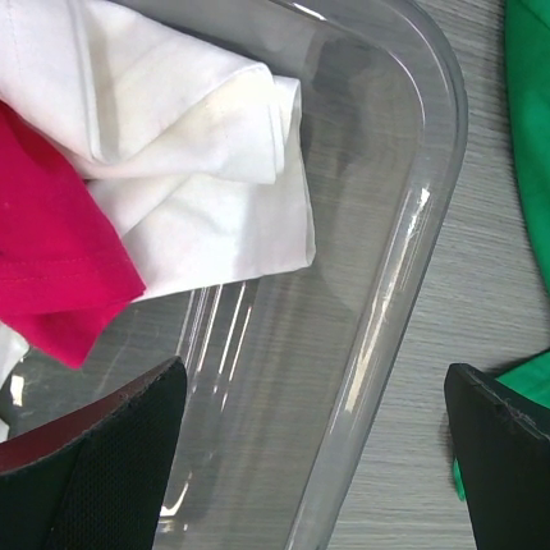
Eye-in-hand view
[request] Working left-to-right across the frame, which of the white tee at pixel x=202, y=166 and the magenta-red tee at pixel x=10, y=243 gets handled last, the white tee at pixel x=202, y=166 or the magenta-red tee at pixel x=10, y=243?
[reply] the white tee
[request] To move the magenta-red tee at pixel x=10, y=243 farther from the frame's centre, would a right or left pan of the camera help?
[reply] right
